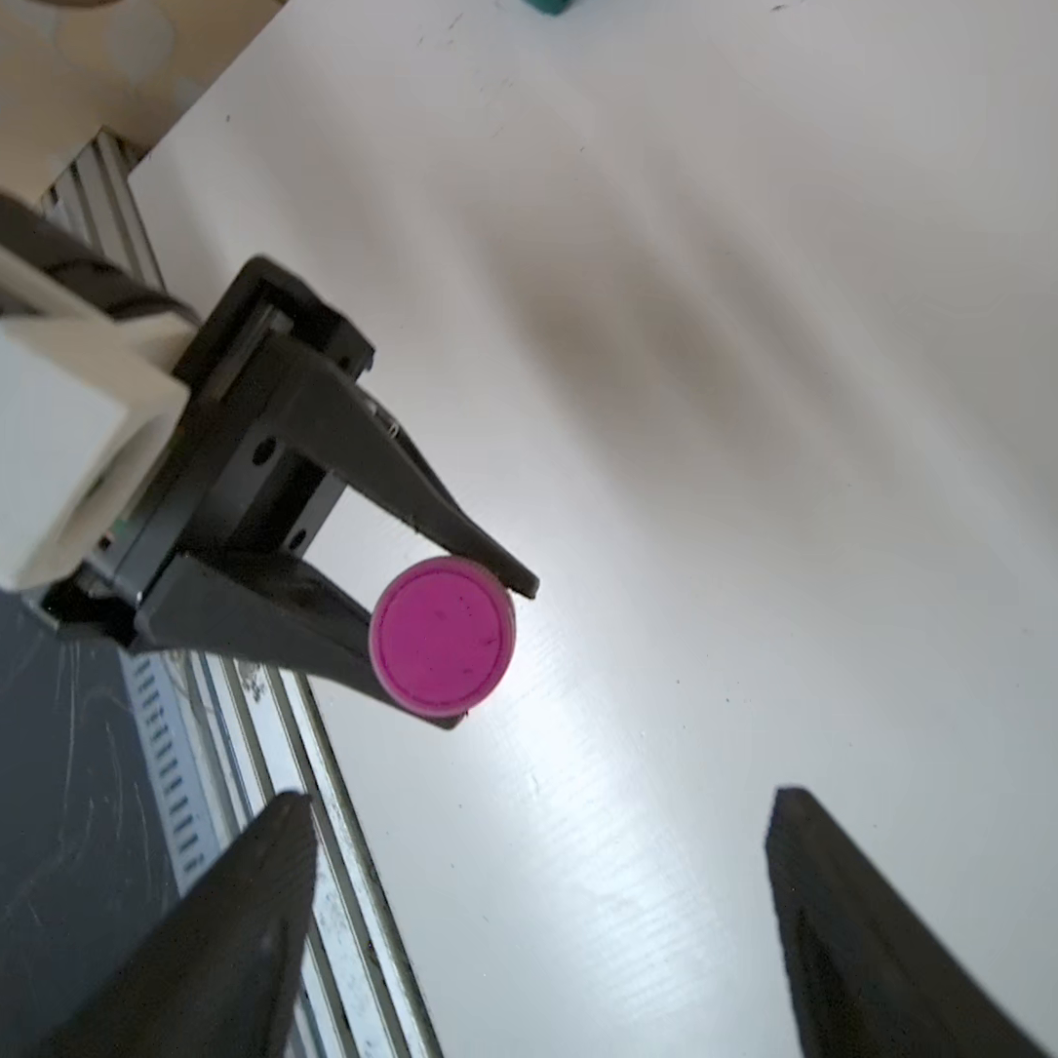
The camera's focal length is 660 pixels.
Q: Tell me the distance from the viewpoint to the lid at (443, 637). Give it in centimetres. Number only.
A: 15.9
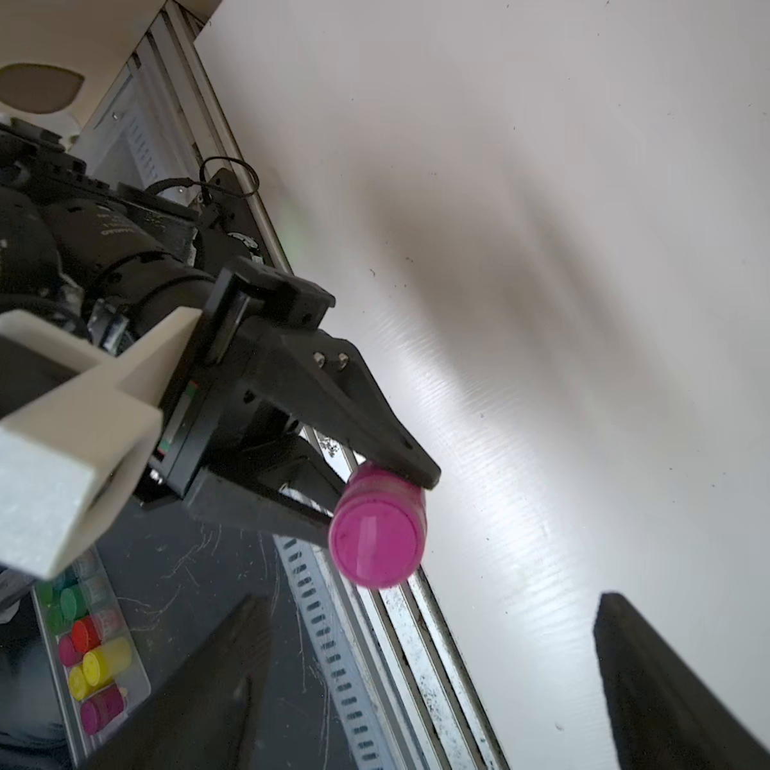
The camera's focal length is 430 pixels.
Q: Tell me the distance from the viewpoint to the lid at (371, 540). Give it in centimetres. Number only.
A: 14.6
